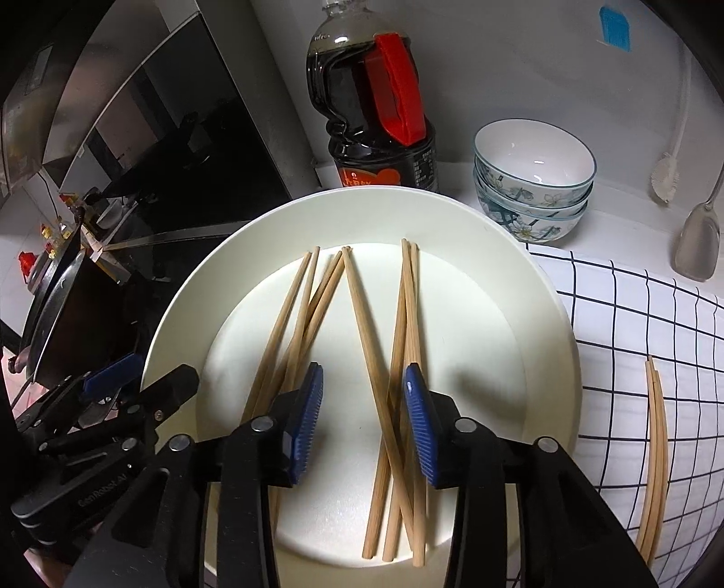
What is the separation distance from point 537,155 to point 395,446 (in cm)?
26.9

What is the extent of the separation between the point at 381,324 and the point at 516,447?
5.51 inches

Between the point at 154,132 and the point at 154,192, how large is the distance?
136 millimetres

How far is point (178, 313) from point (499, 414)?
253mm

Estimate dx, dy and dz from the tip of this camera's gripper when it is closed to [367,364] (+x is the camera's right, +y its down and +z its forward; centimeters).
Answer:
(0.1, 0.1, 5.5)

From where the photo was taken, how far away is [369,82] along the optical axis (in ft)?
0.515

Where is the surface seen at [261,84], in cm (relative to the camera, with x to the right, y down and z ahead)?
(-10.6, -23.4, 20.5)

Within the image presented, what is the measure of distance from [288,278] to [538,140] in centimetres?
27.3

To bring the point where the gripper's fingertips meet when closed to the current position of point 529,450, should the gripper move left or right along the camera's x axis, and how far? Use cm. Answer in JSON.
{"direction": "right", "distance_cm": 5.0}

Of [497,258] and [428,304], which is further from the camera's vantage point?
[428,304]

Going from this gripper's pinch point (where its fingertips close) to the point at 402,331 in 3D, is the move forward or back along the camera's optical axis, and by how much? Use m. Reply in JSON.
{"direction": "forward", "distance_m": 0.060}

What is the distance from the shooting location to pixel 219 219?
361 millimetres

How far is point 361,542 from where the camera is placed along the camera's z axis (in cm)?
12.5

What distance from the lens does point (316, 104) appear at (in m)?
0.178

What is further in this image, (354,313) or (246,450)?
(354,313)

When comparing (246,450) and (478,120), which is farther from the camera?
(478,120)

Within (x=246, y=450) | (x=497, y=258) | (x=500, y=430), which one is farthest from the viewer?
(x=497, y=258)

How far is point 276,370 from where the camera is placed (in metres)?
0.200

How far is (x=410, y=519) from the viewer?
0.414 feet

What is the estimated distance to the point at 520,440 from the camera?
0.447ft

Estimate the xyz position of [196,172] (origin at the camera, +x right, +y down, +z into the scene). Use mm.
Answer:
(-219, -178, 284)

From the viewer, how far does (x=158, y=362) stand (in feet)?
0.574

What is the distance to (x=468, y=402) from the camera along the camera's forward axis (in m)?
0.159

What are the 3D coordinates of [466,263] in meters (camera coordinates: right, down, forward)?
(0.077, -0.034, 0.197)

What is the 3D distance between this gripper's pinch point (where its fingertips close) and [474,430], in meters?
0.065

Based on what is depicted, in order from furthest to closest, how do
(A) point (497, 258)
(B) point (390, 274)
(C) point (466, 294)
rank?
(B) point (390, 274) > (C) point (466, 294) > (A) point (497, 258)

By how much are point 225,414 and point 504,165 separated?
30.6cm
